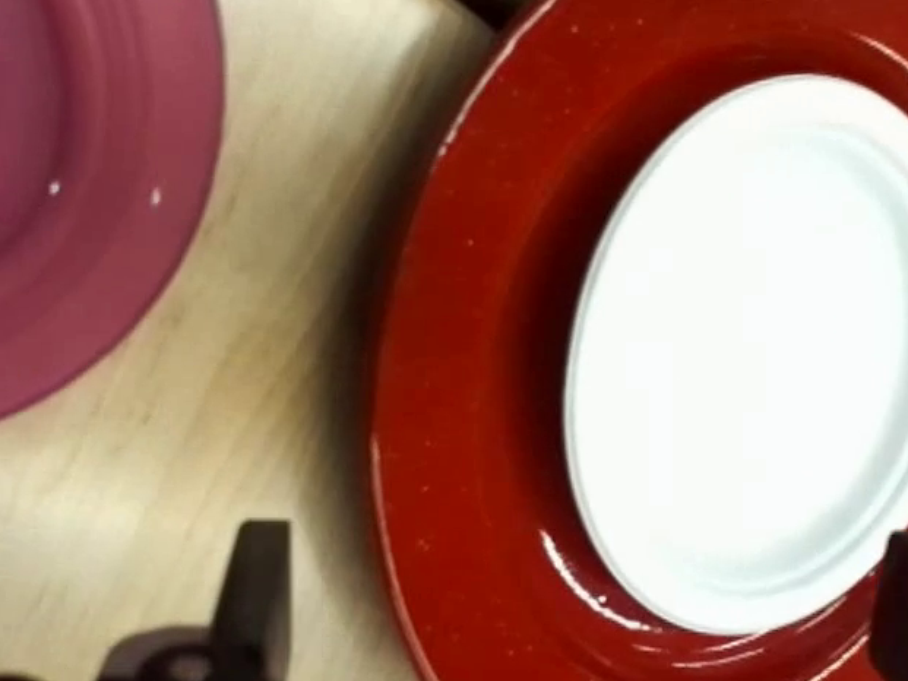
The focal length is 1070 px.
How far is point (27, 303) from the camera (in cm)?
20.5
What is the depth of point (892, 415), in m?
0.329
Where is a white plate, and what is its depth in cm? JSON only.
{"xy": [778, 303], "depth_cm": 30.2}
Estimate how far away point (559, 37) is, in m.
0.236
